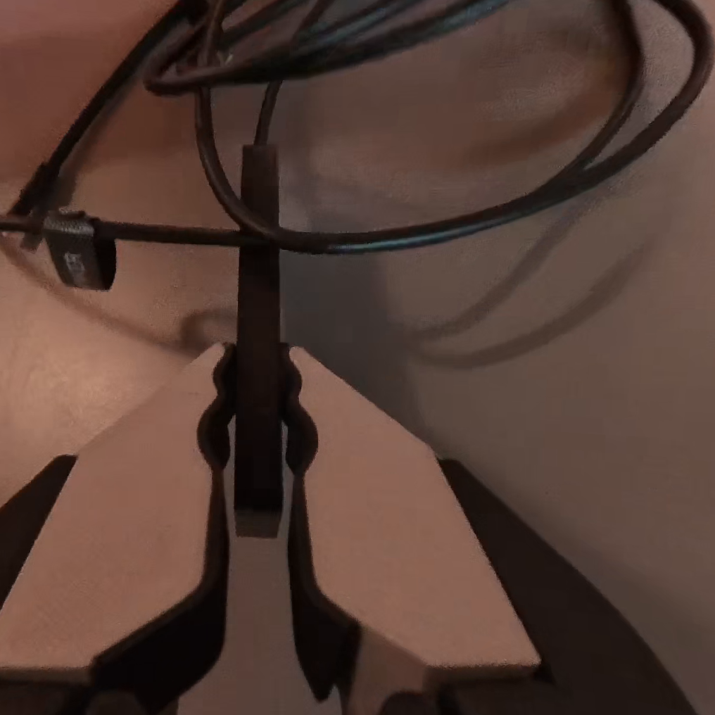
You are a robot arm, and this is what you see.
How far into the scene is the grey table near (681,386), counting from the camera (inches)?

I'd estimate 7.0 inches.

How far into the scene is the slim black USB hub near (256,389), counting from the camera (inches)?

I'd estimate 5.0 inches.

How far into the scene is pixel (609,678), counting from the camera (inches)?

I'd estimate 2.6 inches.

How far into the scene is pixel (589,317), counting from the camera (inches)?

I'd estimate 7.3 inches.

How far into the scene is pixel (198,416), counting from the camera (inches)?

I'd estimate 4.0 inches.

